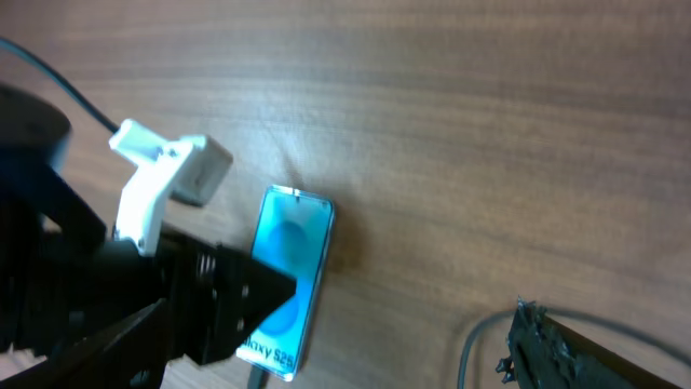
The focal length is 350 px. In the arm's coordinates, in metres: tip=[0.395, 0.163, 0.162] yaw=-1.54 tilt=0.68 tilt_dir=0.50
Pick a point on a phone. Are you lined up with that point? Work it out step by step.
Phone: pixel (298, 214)
Spot straight below the gripper: (424, 278)
Gap right in the picture ≈ -0.101 m
Gap up in the picture ≈ 0.049 m
Picture right, in the arm's axes = (cos(yaw), sin(yaw)) = (cos(-1.54), sin(-1.54)) = (0.031, -1.000)
Picture up, in the arm's axes = (-sin(yaw), cos(yaw)) = (1.000, 0.031)
Move = gap right × picture right + gap up × picture up = -0.101 × (0.031, -1.000) + 0.049 × (1.000, 0.031) = (0.046, 0.103) m
Goal = tip + move = (0.395, 0.163) + (0.046, 0.103) = (0.441, 0.266) m
Distance to move = √(0.046² + 0.103²) = 0.113 m
Lined up (within 0.02 m)? 0.113 ≥ 0.02, so no
